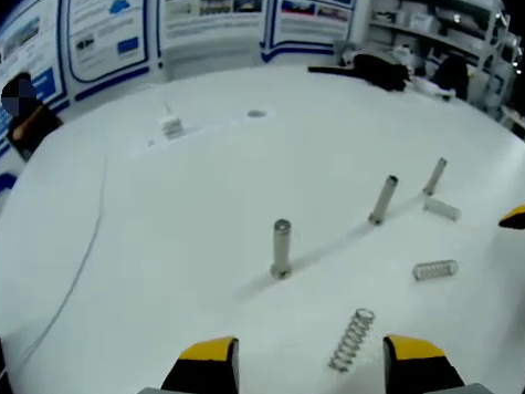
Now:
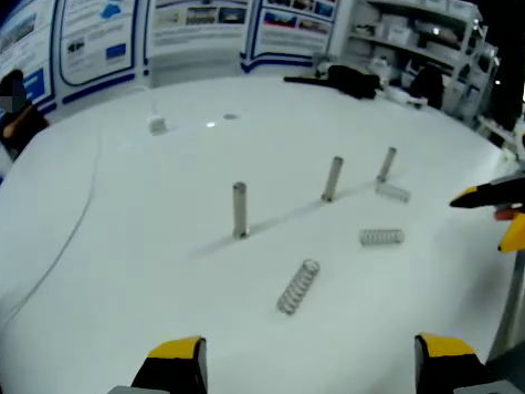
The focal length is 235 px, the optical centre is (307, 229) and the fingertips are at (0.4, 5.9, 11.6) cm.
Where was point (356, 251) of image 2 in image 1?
[409, 287]
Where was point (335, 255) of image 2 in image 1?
[388, 293]
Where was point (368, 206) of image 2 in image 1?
[418, 228]
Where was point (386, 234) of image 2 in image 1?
[440, 266]
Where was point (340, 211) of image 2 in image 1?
[390, 237]
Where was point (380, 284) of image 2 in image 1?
[434, 328]
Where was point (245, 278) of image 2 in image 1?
[291, 329]
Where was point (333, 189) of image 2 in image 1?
[383, 211]
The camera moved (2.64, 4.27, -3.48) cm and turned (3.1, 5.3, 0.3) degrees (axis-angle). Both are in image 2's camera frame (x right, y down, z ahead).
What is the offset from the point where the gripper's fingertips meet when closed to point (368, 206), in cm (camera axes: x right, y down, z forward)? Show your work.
Same point in image 1: (418, 228)
Lens distortion: small
Without the rotation = (418, 228) rotated by (-3.1, -5.3, -0.3) degrees = (393, 240)
Parallax in y = 240 − 206 = 34 px
Pixels from centre = 240 − 229 = 11 px
Depth = (focal length × move down − pixels from centre × move ahead) ÷ parallax = (235 × 4.27 − 11 × (-3.48)) ÷ 34 = (1003.45 − (-38.28)) ÷ 34 = 1041.73 ÷ 34 = 30.6 cm
Right of the camera ≈ 8.3 cm
Down from the camera ≈ -3.1 cm
From the fingertips = (right, down, depth) − fingertips = (8.3, -3.1, 30.6) − (0.4, 5.9, 11.6) = (7.9, -9.0, 19.0) cm
Would the fingertips close on that exact spot? no
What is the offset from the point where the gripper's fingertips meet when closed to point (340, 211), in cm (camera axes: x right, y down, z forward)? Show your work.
Same point in image 1: (390, 237)
Lens distortion: small
Without the rotation = (390, 237) rotated by (-3.1, -5.3, -0.3) degrees = (367, 249)
Parallax in y = 249 − 211 = 38 px
Pixels from centre = 249 − 229 = 20 px
Depth = (focal length × move down − pixels from centre × move ahead) ÷ parallax = (235 × 4.27 − 20 × (-3.48)) ÷ 38 = (1003.45 − (-69.6)) ÷ 38 = 1073.05 ÷ 38 = 28.2 cm
Right of the camera = (x − centre x) × depth ÷ focal length = (340 − 307) × 28.2 ÷ 235 = 4.0 cm
Down from the camera = (y − centre y) × depth ÷ focal length = (211 − 229) × 28.2 ÷ 235 = -2.2 cm
From the fingertips = (right, down, depth) − fingertips = (4.0, -2.2, 28.2) − (0.4, 5.9, 11.6) = (3.6, -8.1, 16.6) cm
Would the fingertips close on that exact spot? no
